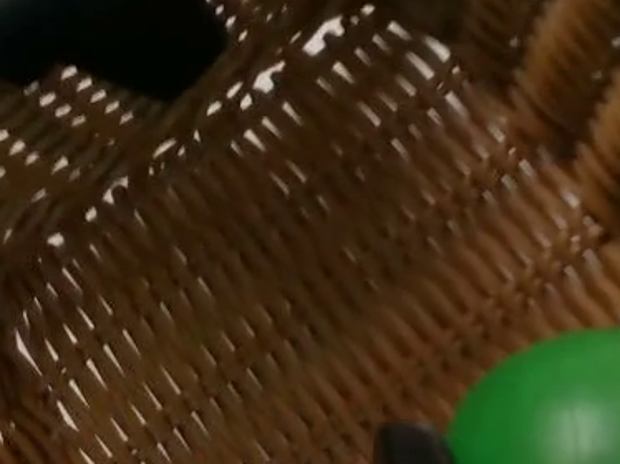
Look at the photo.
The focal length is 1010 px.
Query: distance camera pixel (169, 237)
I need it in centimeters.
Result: 25.6 cm
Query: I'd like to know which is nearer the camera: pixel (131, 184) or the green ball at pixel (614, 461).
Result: the green ball at pixel (614, 461)
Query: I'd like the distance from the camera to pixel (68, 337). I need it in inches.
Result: 10.0 in
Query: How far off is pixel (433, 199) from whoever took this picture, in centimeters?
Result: 25.1 cm
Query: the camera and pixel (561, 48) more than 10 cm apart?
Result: yes
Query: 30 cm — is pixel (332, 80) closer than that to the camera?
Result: yes
